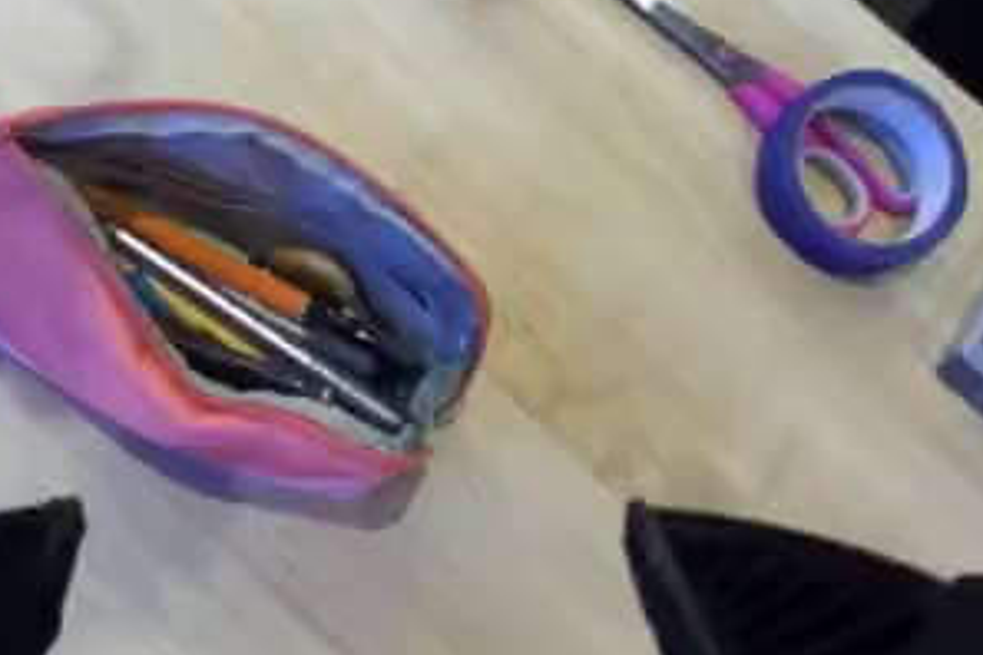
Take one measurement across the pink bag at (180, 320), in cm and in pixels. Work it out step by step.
Physical size ≈ 12.2 cm
Opposite edges: (142, 435), (249, 115)
Size in pixels = √((249 − 142)² + (435 − 115)²) = 337 px
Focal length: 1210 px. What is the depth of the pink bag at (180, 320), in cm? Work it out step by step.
Distance from the camera = focal length × physical size ÷ size in pixels = 1210 × 12.2 ÷ 337 = 43.8 cm
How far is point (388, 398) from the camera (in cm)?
48.1
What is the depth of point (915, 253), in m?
0.57
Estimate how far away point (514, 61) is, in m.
0.59
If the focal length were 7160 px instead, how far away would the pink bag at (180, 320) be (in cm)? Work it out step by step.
Distance from the camera = focal length × physical size ÷ size in pixels = 7160 × 12.2 ÷ 337 = 259.2 cm
